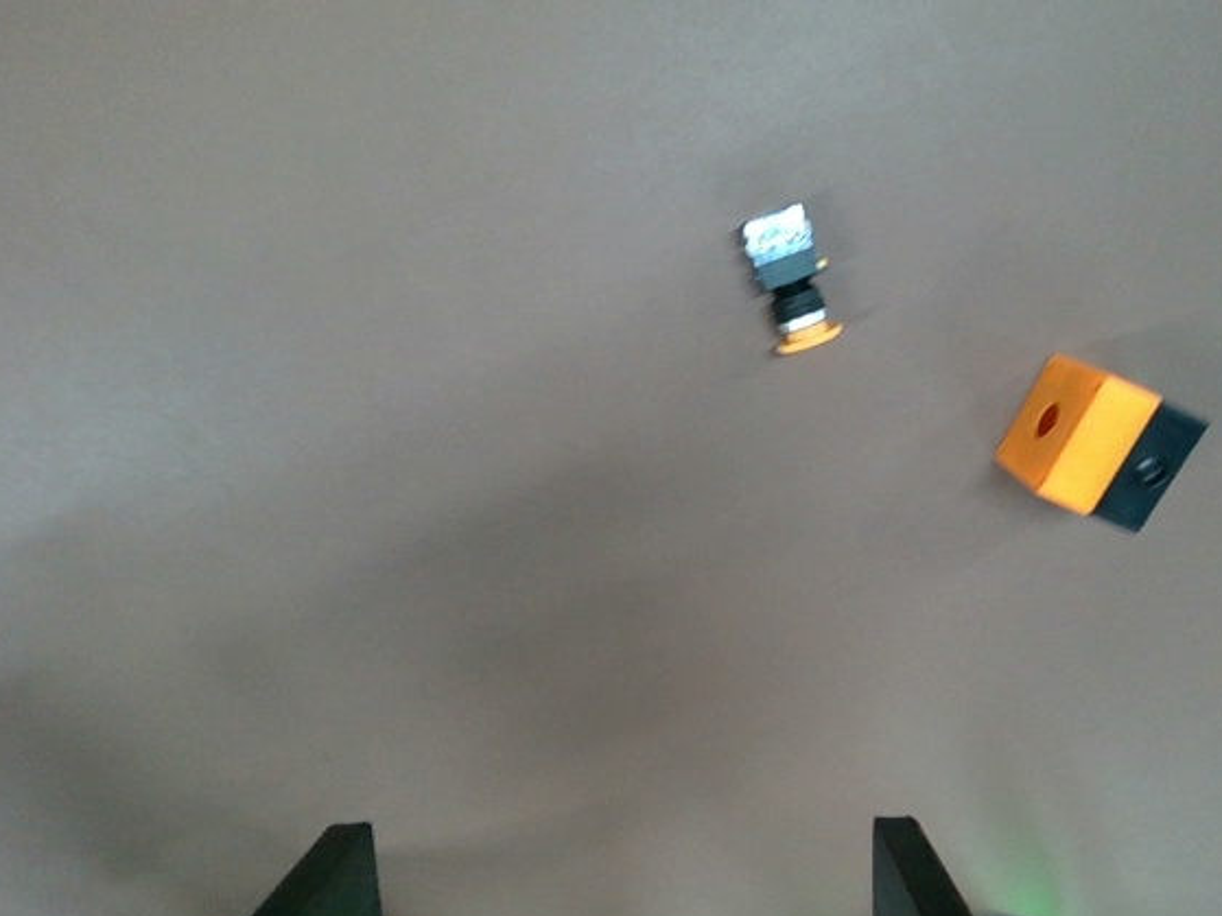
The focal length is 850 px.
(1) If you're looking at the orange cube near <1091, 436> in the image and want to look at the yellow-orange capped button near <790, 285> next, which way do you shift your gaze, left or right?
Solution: left
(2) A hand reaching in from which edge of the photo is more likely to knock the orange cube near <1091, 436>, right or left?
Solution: right
